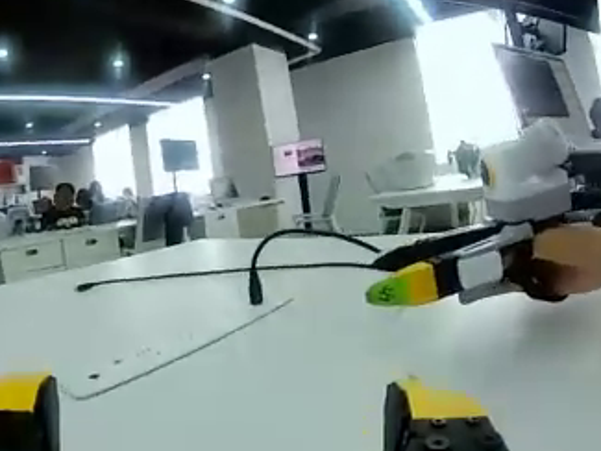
the surface at (219,124) depth from viewpoint = 4.67 m
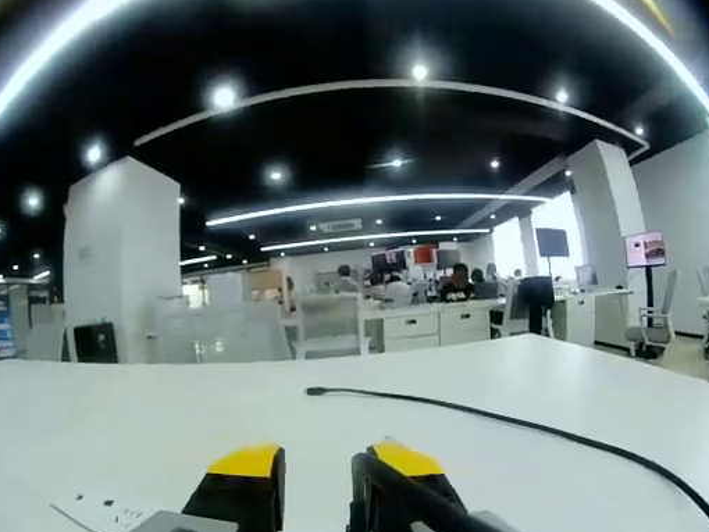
the surface at (195,452) depth from viewpoint = 0.23 m
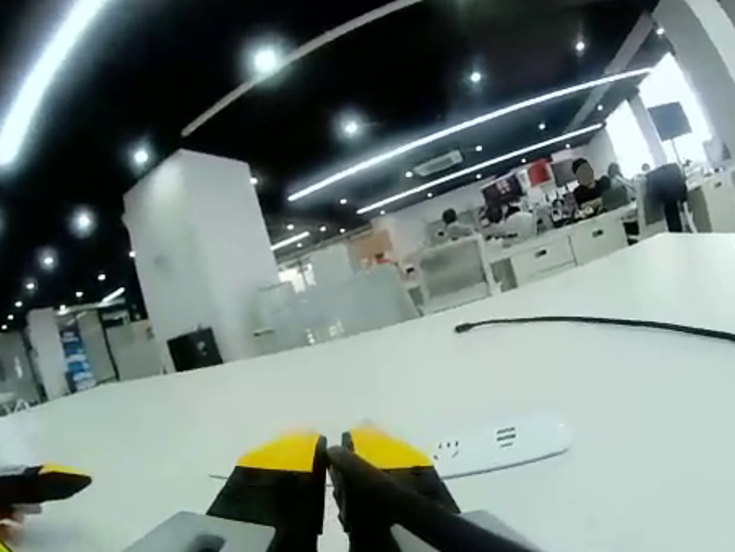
the surface at (385,392) depth from viewpoint = 0.40 m
